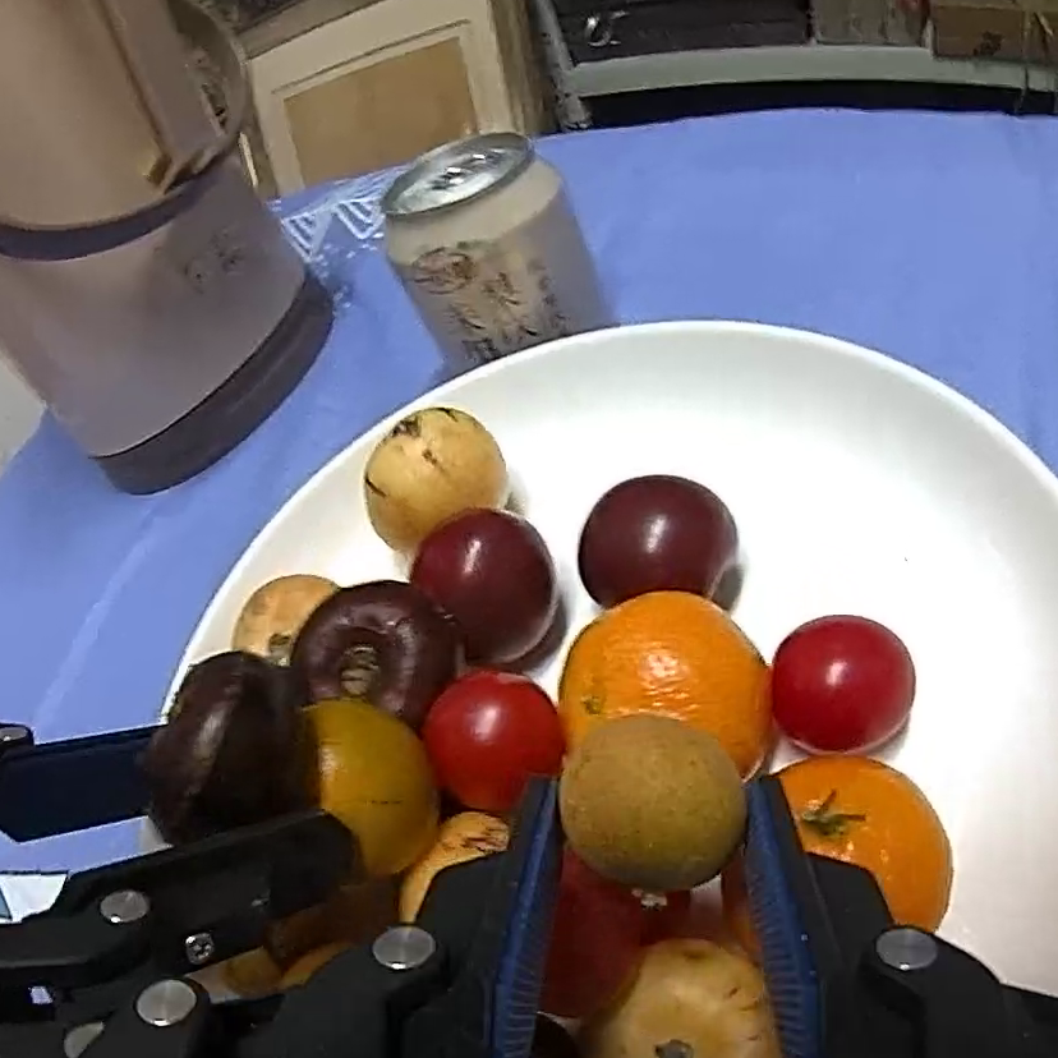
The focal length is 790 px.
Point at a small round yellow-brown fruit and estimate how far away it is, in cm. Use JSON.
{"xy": [648, 795], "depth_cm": 10.7}
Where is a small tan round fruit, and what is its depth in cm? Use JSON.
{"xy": [684, 1054], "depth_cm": 12.2}
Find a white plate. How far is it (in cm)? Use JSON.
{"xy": [875, 496], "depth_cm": 20.5}
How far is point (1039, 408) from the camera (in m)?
0.22
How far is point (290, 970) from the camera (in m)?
0.14
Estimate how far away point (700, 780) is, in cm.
10.9
